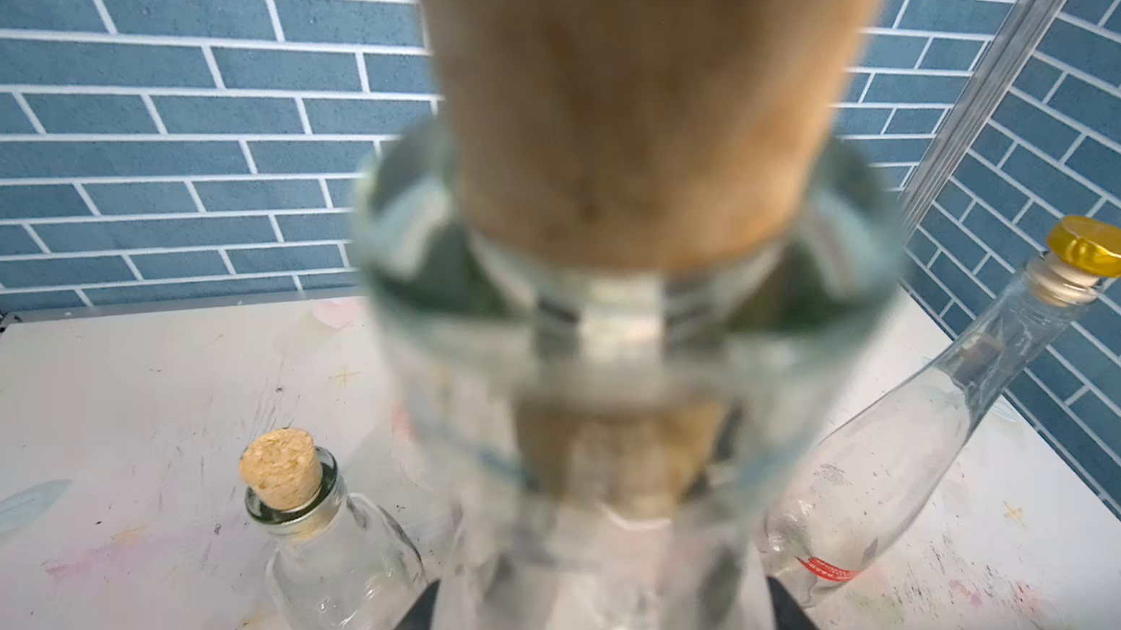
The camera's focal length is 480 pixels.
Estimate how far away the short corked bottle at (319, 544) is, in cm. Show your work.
Actual size ≈ 6.0 cm
Edge pixels: (271, 592), (366, 498)
Size in pixels = √((366 − 271)² + (592 − 498)²) = 134 px
Distance from the camera = focal length × actual size / size in pixels = 480 × 6.0 / 134 = 21.5 cm
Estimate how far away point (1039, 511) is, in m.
0.509
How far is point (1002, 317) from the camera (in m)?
0.224
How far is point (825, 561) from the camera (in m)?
0.343
